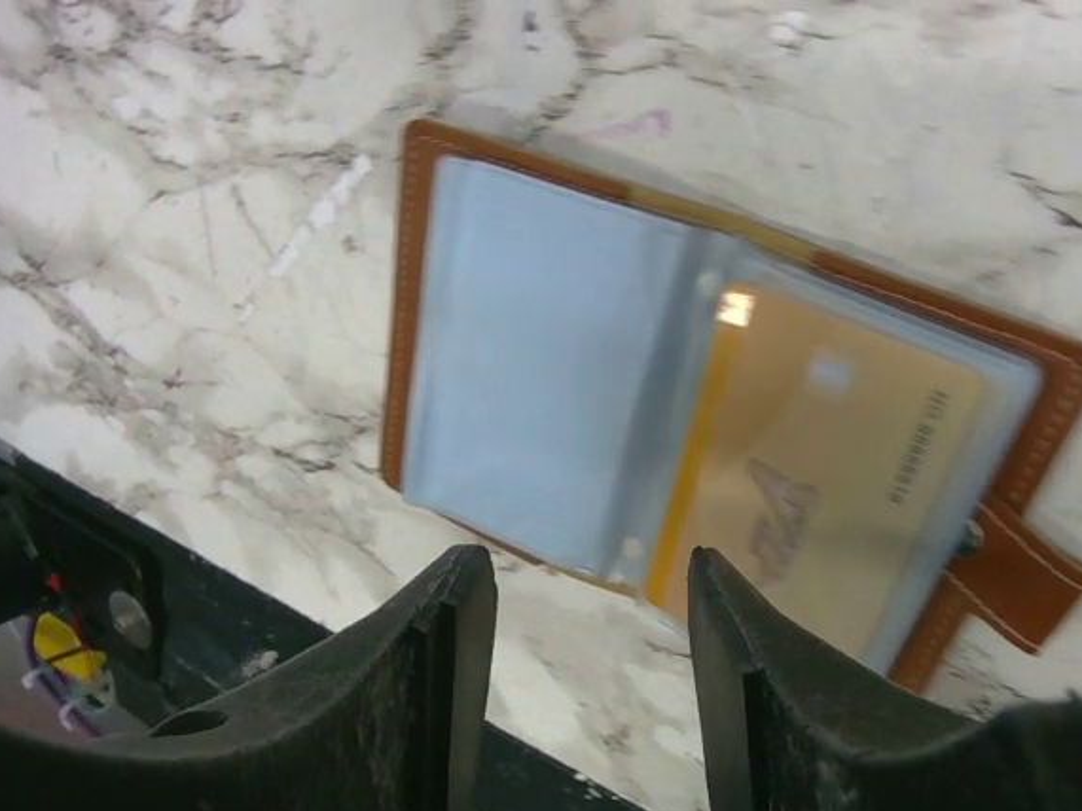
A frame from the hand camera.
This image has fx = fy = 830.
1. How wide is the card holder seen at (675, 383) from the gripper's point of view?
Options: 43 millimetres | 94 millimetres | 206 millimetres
94 millimetres
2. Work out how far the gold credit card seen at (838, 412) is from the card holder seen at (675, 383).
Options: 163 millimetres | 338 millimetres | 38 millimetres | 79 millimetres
38 millimetres
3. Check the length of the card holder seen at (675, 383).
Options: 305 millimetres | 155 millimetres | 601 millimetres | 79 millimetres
155 millimetres
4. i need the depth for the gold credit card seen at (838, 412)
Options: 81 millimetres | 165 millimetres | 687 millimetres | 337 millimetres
165 millimetres
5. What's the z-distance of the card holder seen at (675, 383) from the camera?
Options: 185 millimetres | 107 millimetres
185 millimetres
